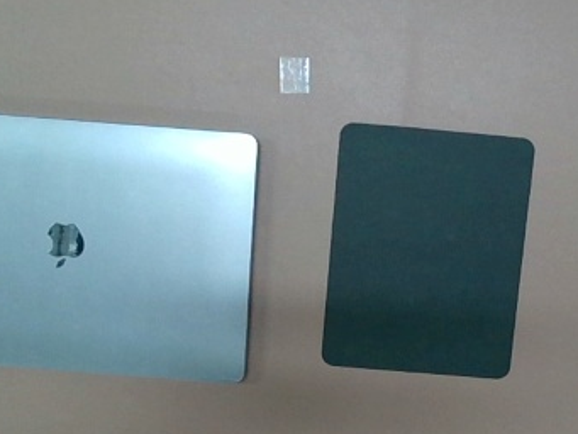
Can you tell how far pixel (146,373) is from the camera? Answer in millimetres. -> 570
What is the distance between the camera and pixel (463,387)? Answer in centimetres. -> 55.3
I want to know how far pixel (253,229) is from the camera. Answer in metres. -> 0.558
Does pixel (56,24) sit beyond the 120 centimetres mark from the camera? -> No
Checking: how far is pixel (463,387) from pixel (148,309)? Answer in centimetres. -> 27.7
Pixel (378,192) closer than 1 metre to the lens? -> Yes
